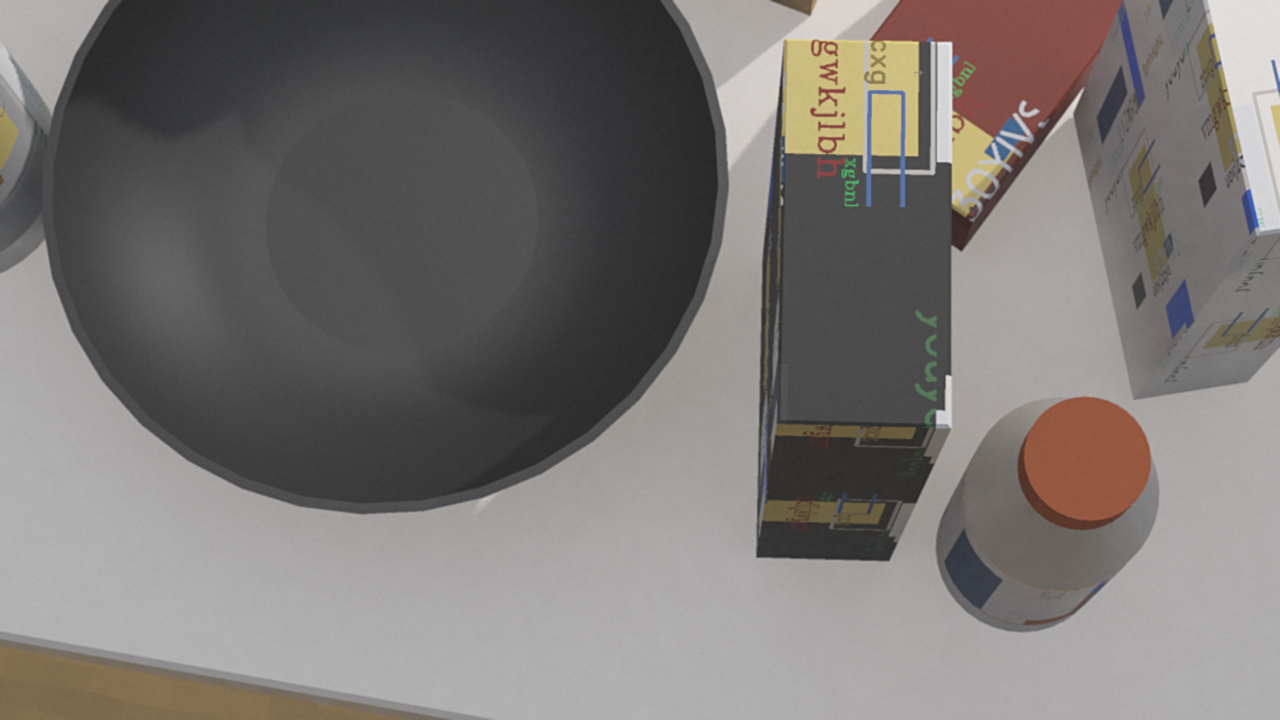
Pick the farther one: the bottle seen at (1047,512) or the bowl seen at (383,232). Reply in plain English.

Between the bowl seen at (383,232) and the bottle seen at (1047,512), the one that lies farther from the camera is the bowl.

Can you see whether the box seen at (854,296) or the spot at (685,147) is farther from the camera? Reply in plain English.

Of the box seen at (854,296) and the spot at (685,147), the one farther from the camera is the spot at (685,147).

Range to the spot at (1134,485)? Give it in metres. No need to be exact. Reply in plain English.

The camera is separated from the spot at (1134,485) by 0.59 m.

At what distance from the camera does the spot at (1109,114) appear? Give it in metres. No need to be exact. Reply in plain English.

The depth of the spot at (1109,114) is 0.69 m.

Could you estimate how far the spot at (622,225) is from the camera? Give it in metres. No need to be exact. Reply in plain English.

From the lens, the spot at (622,225) is about 0.72 m away.

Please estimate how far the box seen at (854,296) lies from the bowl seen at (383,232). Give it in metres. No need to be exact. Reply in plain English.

distance from the box seen at (854,296) to the bowl seen at (383,232) is roughly 0.22 m

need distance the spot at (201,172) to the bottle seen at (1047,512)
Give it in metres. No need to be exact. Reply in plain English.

The vector from the spot at (201,172) to the bottle seen at (1047,512) has a length of 0.28 m.

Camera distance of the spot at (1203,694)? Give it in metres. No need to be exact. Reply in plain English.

From the lens, the spot at (1203,694) is about 0.70 m away.

